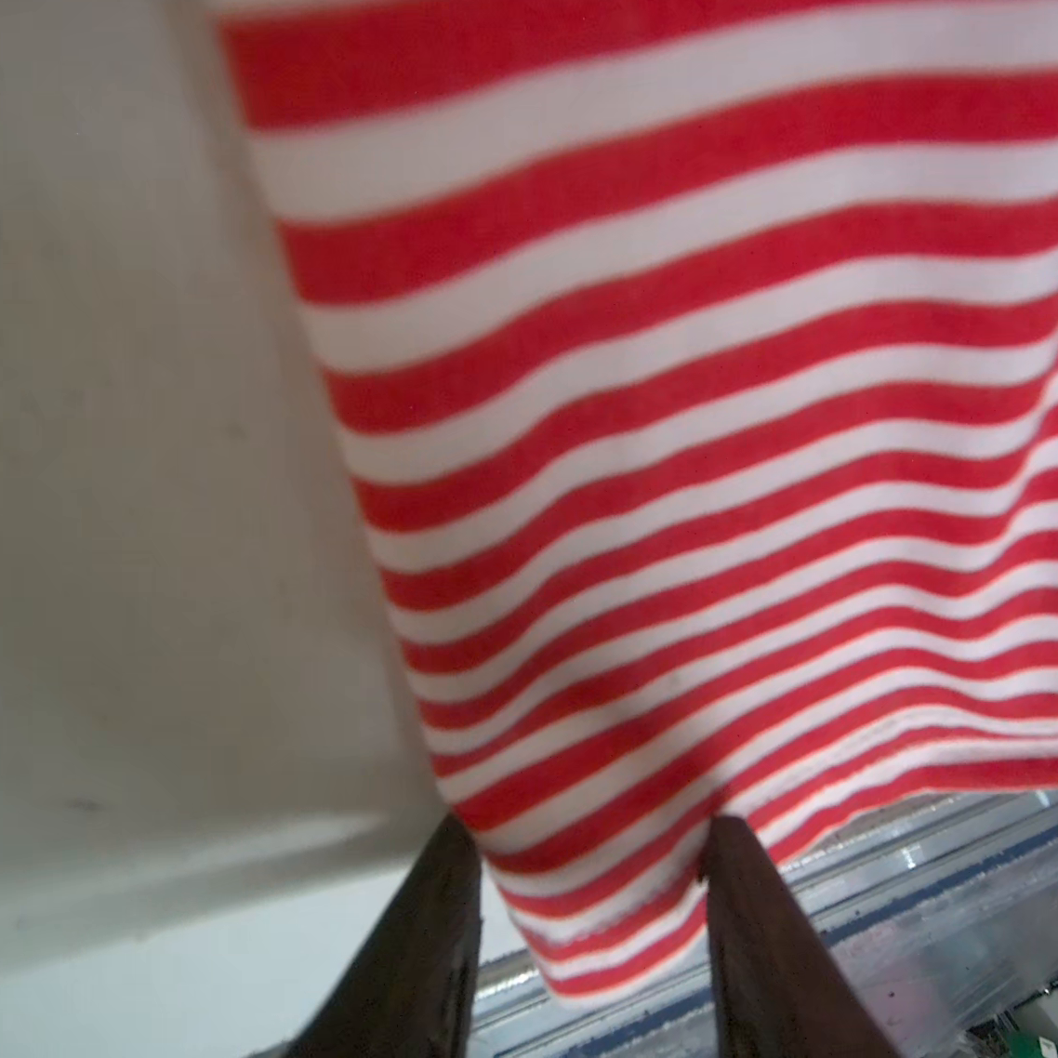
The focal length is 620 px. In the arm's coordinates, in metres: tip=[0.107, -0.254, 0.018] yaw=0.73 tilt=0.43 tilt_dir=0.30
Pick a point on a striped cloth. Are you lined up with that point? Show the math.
Striped cloth: at (898, 324)
Going straight down, the gripper lands at: (595, 849)
Gap right in the picture ≈ 0.033 m
Gap up in the picture ≈ 0.074 m
Picture right, in the arm's axes = (cos(yaw), sin(yaw)) = (cos(0.73), sin(0.73)) = (0.745, 0.667)
Picture up, in the arm's axes = (-sin(yaw), cos(yaw)) = (-0.667, 0.745)
Move = gap right × picture right + gap up × picture up = 0.033 × (0.745, 0.667) + 0.074 × (-0.667, 0.745) = (-0.025, 0.077) m
Target = tip + move = (0.107, -0.254) + (-0.025, 0.077) = (0.082, -0.177) m
Distance to move = √((-0.025)² + 0.077²) = 0.081 m
Lined up (within 0.02 m)? 0.081 ≥ 0.02, so no
